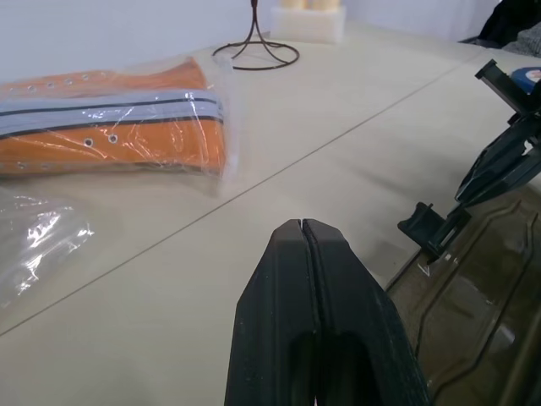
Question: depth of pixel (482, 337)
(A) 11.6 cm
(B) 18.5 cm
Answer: (B)

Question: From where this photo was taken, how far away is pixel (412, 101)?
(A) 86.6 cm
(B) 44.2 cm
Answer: (B)

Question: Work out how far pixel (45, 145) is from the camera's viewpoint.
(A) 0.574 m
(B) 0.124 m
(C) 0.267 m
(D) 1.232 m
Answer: (C)

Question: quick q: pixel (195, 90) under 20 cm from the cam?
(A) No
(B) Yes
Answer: (A)

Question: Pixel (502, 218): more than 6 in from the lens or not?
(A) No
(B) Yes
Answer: (B)

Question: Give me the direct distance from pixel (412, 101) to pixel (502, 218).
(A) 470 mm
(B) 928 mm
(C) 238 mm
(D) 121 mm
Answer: (C)

